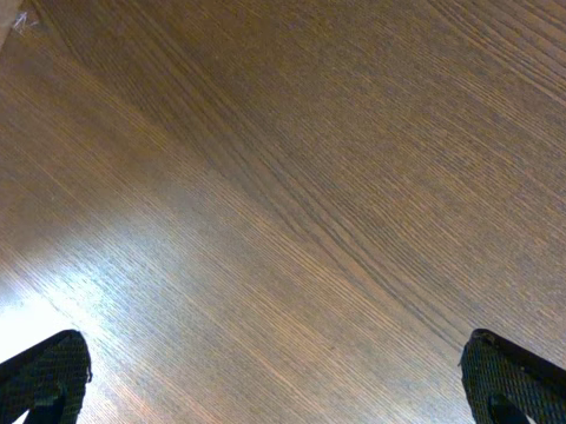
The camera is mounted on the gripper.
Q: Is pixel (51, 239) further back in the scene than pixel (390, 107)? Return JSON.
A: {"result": true}
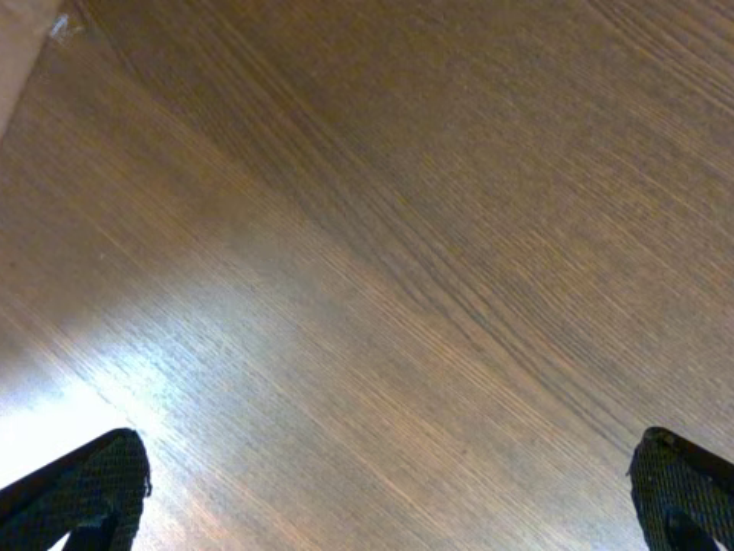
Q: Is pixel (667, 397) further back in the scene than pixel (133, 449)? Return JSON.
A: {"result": true}
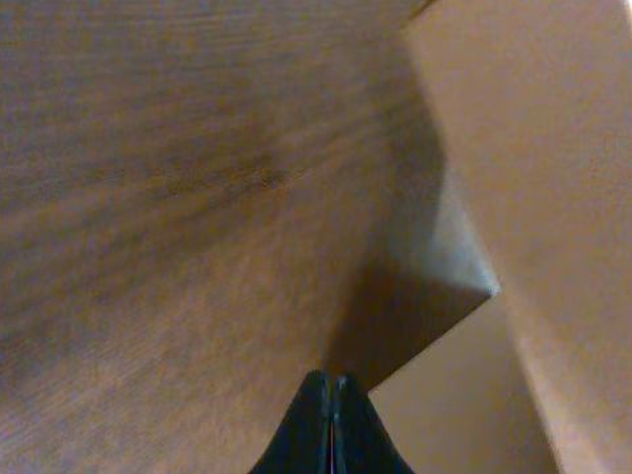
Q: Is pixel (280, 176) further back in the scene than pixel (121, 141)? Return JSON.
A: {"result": true}
